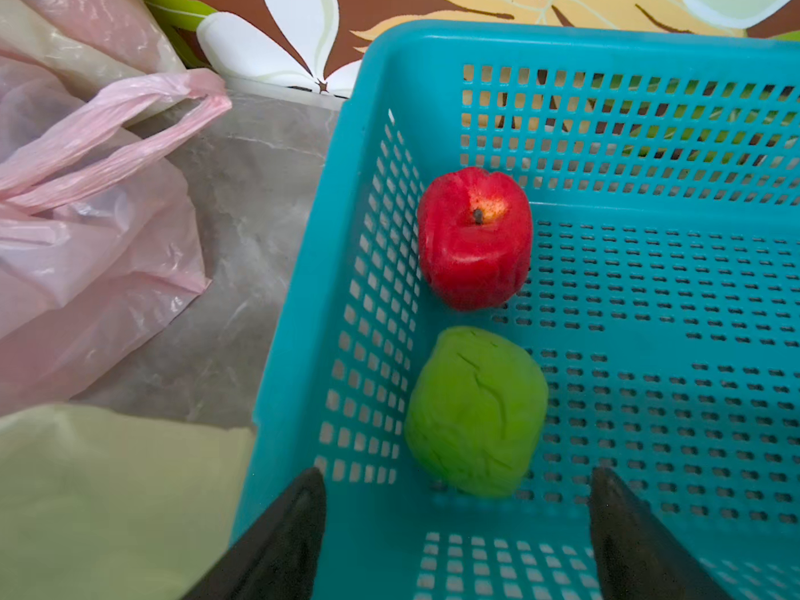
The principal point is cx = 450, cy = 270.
Query: How is the wrinkled green apple positioned relative to the gripper's fingertips? Answer with x, y, z in centimetres, where the camera axes are x right, y down, z forward.
Result: (1.0, 0.4, 7.2)
